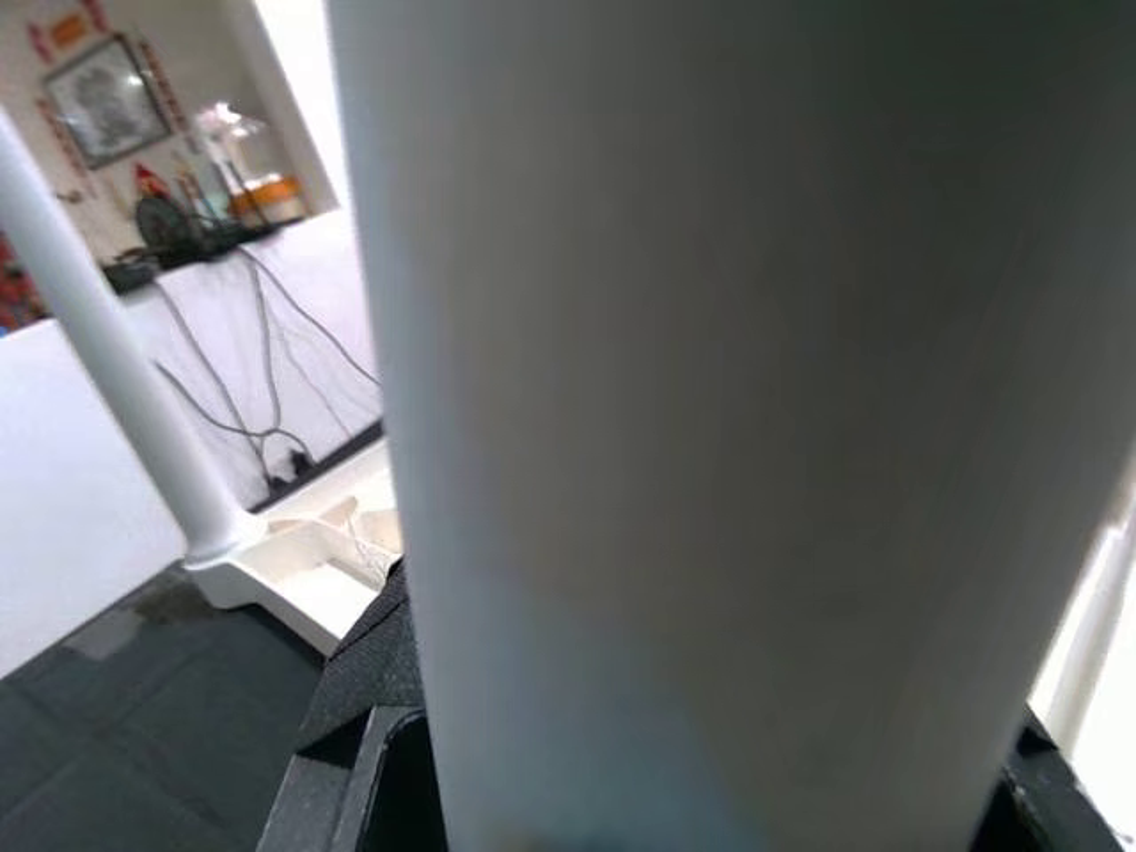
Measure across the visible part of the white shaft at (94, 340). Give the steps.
Actual span: about 3.4 cm
Edge pixels: (77, 352), (127, 321)
Span in the image = sqrt((127 - 77)^2 + (352 - 321)^2) = 59 px
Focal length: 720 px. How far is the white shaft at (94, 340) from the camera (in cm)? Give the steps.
Depth = focal length * actual span / span in the image = 720 * 3.4 / 59 = 41.5 cm
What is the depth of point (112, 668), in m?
0.400
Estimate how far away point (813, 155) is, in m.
0.036
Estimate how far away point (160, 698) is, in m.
0.361
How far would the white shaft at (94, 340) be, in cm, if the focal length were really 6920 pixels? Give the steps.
Depth = focal length * actual span / span in the image = 6920 * 3.4 / 59 = 398.8 cm
